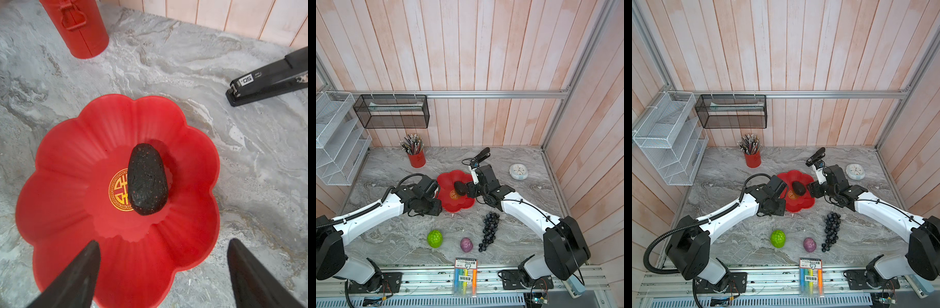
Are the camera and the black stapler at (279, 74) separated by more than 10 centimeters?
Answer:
Yes
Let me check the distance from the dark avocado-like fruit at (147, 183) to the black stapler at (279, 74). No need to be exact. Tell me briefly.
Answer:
25 centimeters
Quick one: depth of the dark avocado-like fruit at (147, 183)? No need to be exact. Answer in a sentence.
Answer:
Its depth is about 20 centimeters.
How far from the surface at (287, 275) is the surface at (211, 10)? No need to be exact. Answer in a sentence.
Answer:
That's roughly 46 centimeters.
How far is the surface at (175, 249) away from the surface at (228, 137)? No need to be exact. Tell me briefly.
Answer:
Around 18 centimeters.
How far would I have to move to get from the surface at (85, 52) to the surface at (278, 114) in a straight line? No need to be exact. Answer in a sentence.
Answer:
My estimate is 39 centimeters.
